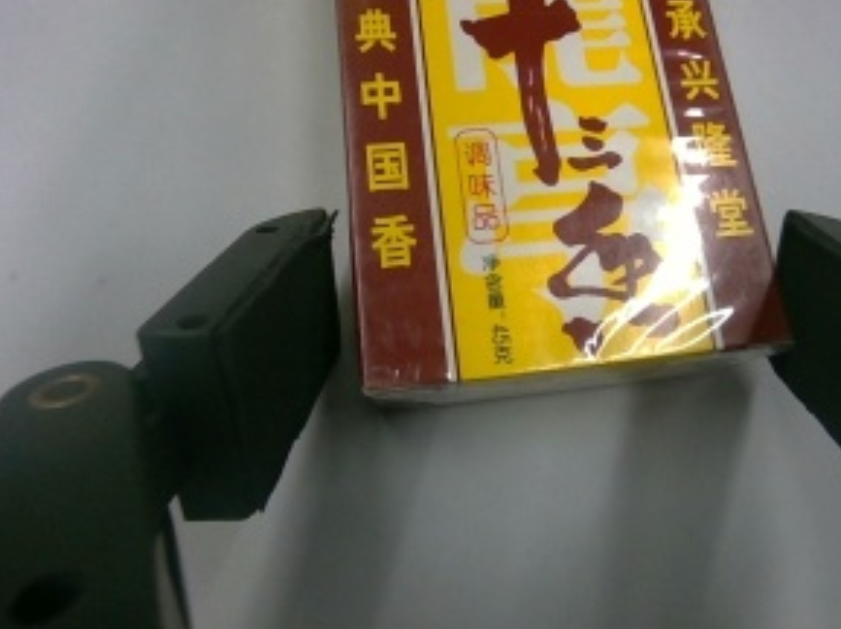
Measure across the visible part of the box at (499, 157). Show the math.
Physical size ≈ 5.8 cm
Opposite edges: (351, 169), (740, 138)
Size in the image = √((740 - 351)² + (169 - 138)²) = 390 px
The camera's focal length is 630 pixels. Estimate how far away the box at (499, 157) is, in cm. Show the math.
Depth = focal length · physical size / size in the image = 630 · 5.8 / 390 = 9.4 cm
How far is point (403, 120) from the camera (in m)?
0.09
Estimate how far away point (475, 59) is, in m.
0.09
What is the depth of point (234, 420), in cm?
6.4
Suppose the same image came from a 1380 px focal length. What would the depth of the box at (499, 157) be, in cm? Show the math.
Depth = focal length · physical size / size in the image = 1380 · 5.8 / 390 = 20.5 cm
